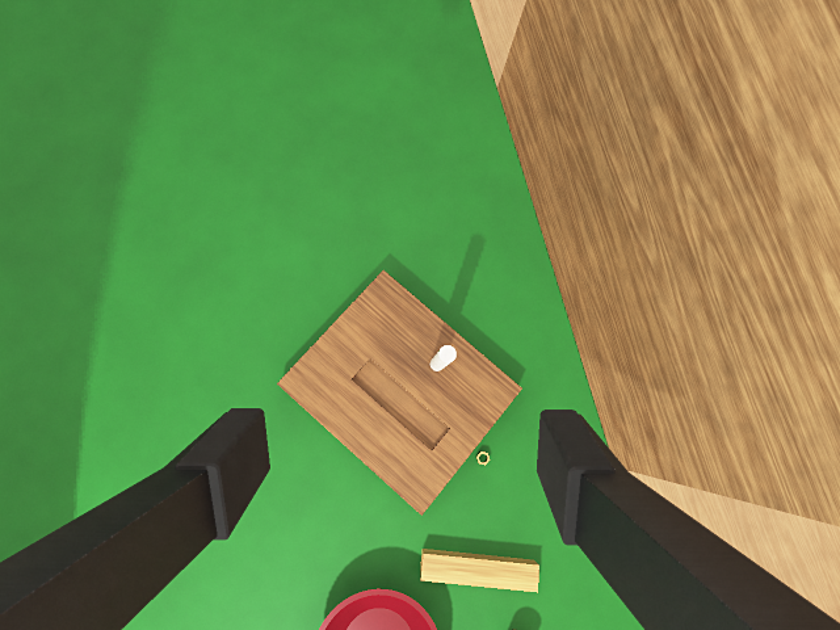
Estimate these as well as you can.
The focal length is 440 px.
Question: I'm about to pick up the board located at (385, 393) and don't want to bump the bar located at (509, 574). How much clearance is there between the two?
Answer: 27 mm

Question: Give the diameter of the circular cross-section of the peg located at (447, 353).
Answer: 11 mm

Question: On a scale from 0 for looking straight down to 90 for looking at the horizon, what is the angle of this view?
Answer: 12°

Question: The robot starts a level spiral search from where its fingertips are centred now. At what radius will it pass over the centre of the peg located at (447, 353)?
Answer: 55 mm

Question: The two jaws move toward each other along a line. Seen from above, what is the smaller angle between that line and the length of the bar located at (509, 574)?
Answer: 6°

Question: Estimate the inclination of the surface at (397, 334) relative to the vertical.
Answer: 90°

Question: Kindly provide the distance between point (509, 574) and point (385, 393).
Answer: 165 mm

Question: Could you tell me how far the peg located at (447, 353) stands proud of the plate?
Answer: 69 mm

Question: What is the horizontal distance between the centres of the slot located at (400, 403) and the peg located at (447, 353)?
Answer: 43 mm

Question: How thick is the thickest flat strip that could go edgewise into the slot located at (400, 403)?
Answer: 23 mm

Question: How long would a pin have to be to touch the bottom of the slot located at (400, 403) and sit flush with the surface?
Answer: 5 mm

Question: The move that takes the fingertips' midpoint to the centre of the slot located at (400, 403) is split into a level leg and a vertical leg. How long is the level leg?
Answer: 13 mm

